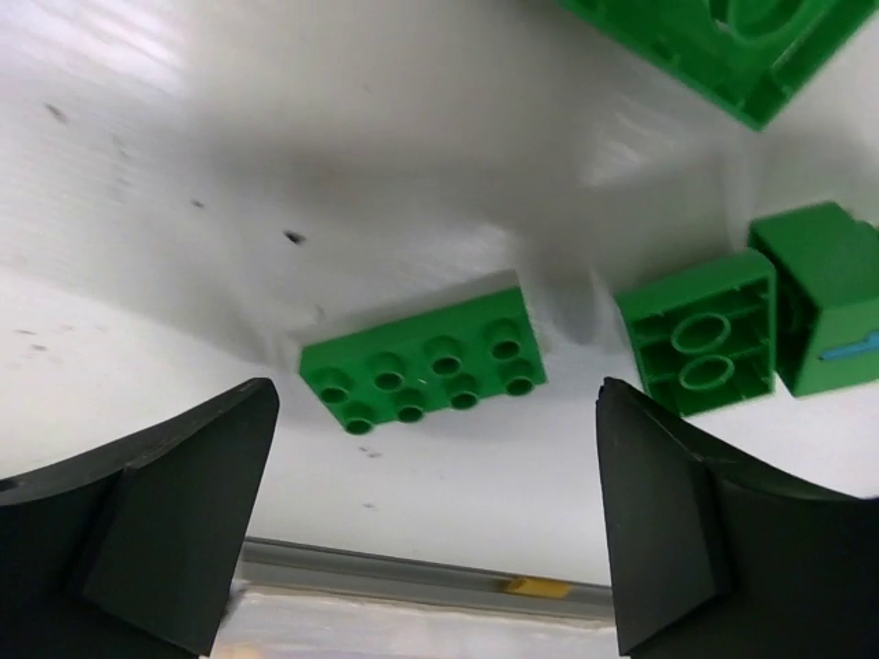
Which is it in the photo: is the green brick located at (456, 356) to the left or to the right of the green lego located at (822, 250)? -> Left
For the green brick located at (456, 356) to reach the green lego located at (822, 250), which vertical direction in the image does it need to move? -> Up
